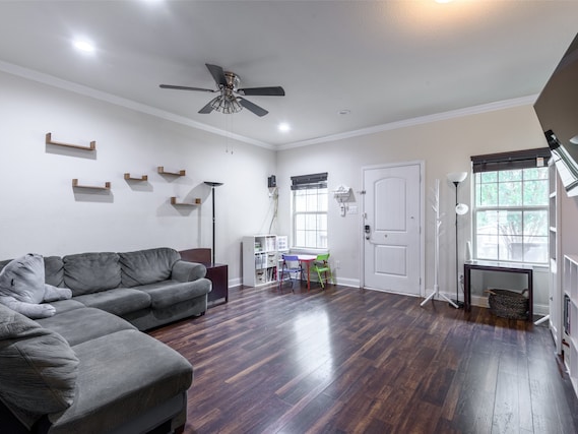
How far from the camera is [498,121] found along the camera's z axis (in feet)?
12.0

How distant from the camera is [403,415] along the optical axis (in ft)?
5.72

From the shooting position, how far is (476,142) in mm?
3819

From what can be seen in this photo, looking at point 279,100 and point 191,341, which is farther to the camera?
point 279,100

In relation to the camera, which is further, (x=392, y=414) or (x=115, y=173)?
(x=115, y=173)

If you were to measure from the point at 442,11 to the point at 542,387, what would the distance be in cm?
283

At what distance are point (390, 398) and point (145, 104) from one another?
4.35m

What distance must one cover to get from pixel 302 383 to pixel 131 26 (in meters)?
3.11

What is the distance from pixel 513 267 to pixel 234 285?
4182 mm

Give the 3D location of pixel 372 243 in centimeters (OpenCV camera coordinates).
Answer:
(143, 45, 477)

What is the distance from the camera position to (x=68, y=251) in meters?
3.36

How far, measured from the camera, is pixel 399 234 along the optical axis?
448 cm

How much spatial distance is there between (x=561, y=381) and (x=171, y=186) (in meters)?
4.73

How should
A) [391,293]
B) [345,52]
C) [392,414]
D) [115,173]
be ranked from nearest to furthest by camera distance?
[392,414], [345,52], [115,173], [391,293]

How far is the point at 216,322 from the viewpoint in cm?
338

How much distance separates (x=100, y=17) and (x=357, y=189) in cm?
395

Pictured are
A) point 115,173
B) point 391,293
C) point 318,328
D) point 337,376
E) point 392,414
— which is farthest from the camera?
point 391,293

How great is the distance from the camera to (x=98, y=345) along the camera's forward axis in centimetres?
185

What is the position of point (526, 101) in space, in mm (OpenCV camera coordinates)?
(2990, -1453, 3420)

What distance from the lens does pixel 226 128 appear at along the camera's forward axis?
489 centimetres

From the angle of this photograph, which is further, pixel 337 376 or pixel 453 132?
pixel 453 132

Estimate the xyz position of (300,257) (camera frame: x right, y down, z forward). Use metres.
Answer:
(0.21, 0.72, 5.03)

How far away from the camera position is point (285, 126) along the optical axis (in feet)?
15.6
